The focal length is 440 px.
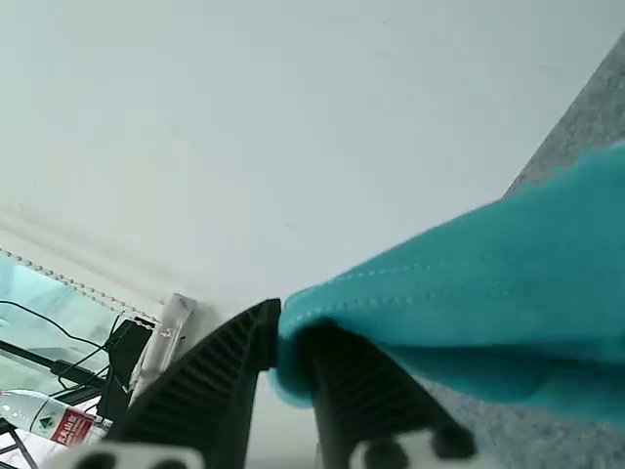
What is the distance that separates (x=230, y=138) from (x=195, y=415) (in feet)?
1.372

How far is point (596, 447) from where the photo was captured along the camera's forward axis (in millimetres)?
227

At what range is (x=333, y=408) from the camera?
0.292ft

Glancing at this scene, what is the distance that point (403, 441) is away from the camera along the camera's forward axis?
0.077 meters

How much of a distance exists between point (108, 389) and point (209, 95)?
1.737ft

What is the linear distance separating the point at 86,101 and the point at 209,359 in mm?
486

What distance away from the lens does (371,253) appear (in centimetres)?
50.6

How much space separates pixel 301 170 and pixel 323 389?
1.290 ft

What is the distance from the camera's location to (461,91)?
1.330ft

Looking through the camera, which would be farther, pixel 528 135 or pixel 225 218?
pixel 225 218

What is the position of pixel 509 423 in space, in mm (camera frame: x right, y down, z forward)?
(133, 126, 297)

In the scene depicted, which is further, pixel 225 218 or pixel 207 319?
pixel 207 319

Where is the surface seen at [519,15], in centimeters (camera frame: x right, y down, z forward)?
(17.5, -18.6, 37.2)

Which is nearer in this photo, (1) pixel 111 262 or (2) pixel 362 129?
(2) pixel 362 129

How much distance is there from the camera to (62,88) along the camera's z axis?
19.32 inches

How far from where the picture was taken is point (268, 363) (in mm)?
117

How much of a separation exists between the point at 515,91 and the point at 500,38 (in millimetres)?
48

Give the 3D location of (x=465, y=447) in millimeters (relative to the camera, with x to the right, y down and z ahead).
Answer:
(26, 35, 74)

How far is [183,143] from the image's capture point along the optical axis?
1.607ft

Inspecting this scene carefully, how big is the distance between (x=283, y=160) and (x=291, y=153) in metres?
0.012

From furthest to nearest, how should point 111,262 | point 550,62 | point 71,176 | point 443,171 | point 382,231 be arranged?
1. point 111,262
2. point 71,176
3. point 382,231
4. point 443,171
5. point 550,62

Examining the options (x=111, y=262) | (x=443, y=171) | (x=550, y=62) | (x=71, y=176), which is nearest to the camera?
(x=550, y=62)

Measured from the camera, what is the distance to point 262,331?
0.381 feet
